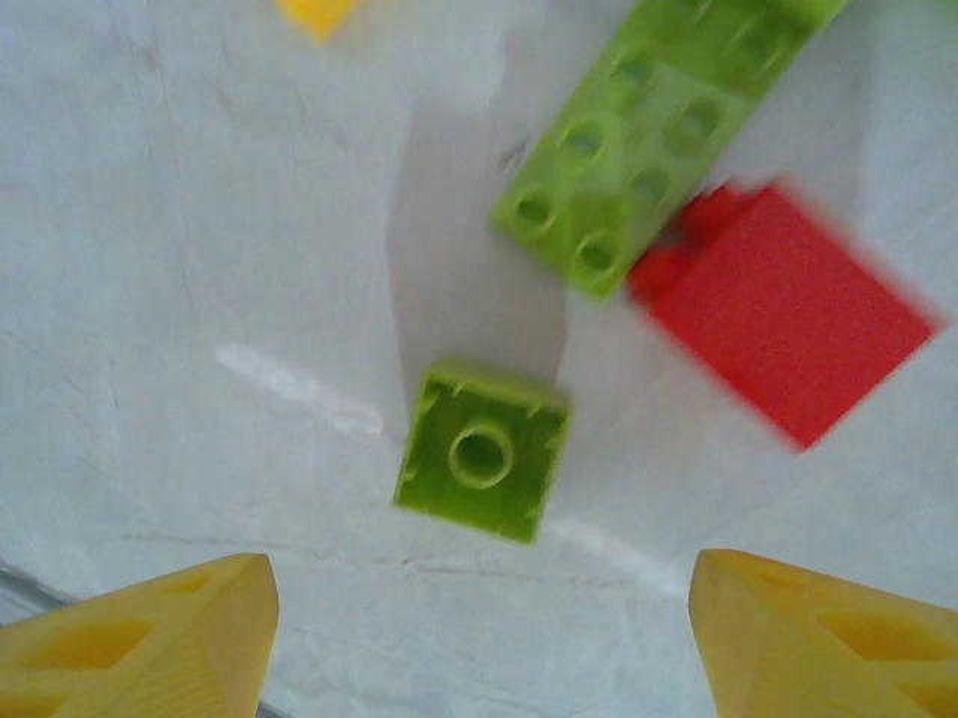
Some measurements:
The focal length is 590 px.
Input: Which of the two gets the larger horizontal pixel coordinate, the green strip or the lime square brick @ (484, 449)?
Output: the green strip
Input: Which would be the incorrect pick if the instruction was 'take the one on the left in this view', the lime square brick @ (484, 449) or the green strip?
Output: the green strip
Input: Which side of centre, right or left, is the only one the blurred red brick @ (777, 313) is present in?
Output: right
